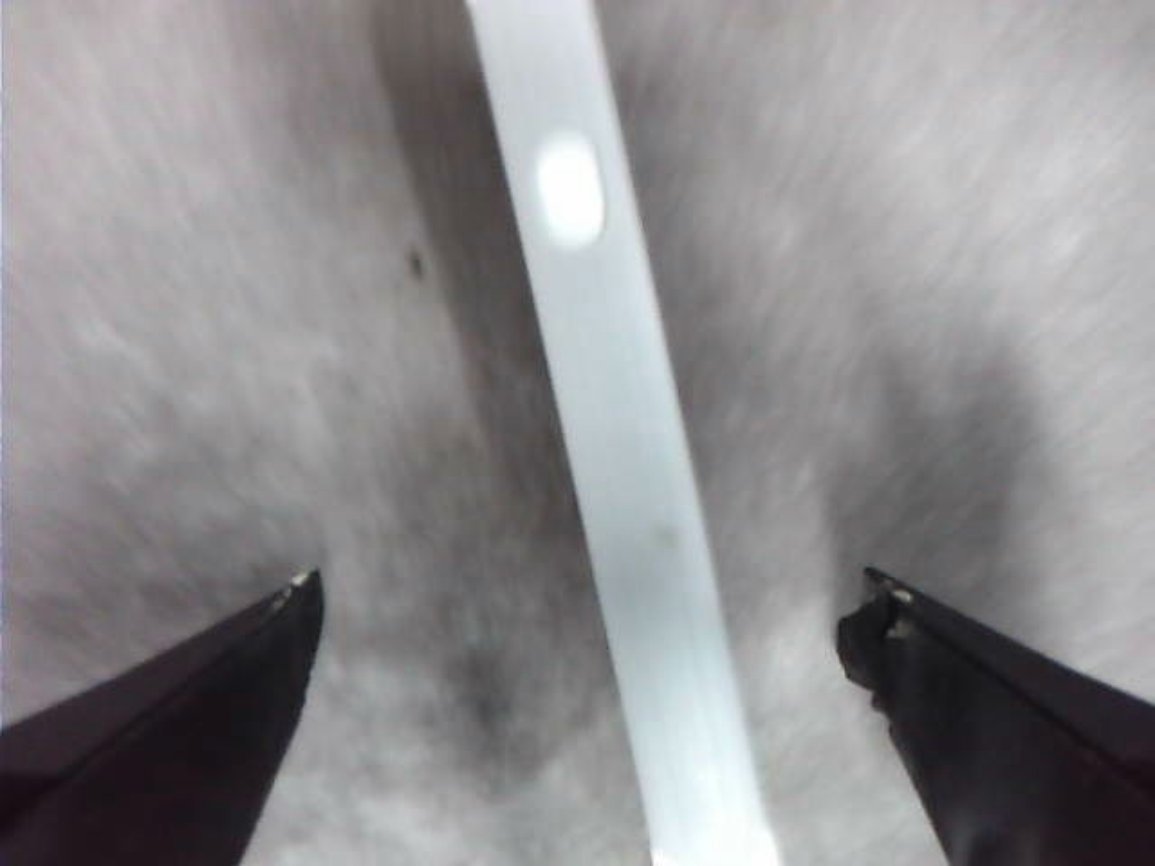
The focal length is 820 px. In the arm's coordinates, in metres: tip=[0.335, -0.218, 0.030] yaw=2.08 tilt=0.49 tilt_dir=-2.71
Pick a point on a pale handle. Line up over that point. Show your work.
Pale handle: pixel (614, 453)
Going straight down, the gripper lands at: (594, 622)
Error right in the image ~ 0.003 m
Error up in the image ~ 0.026 m
Image right, in the arm's axes = (cos(yaw), sin(yaw)) = (cos(2.08), sin(2.08)) = (-0.487, 0.873)
Image up, in the arm's axes = (-sin(yaw), cos(yaw)) = (-0.873, -0.487)
Move = error right * image right + error up * image up = 0.003 * (-0.487, 0.873) + 0.026 * (-0.873, -0.487) = (-0.024, -0.010) m
New position = tip + move = (0.335, -0.218) + (-0.024, -0.010) = (0.311, -0.228) m
Length of the move = sqrt((-0.024)**2 + (-0.010)**2) = 0.026 m
Already lined up (within 0.02 m)? 0.026 >= 0.02, so no
